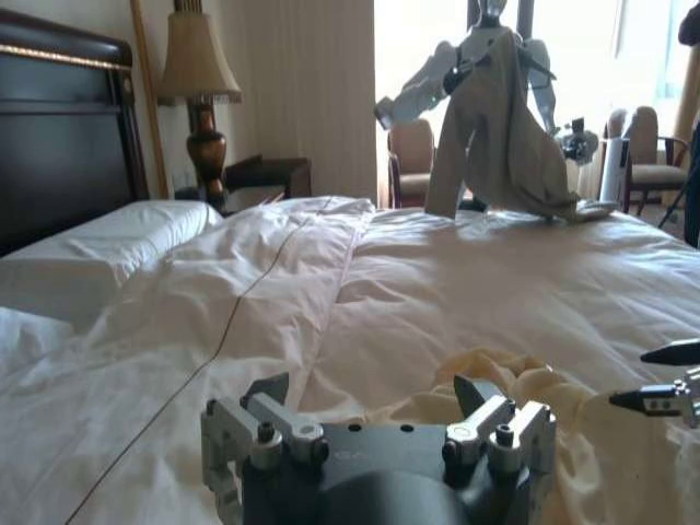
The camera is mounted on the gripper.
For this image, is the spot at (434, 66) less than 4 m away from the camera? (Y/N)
Y.
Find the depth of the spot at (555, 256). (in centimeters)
102.2 cm.
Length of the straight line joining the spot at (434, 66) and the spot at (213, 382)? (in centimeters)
156.5 cm.
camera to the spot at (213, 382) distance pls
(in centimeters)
51.3 cm.
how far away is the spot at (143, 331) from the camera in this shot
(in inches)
26.5 in.
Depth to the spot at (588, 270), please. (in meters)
0.914 m.
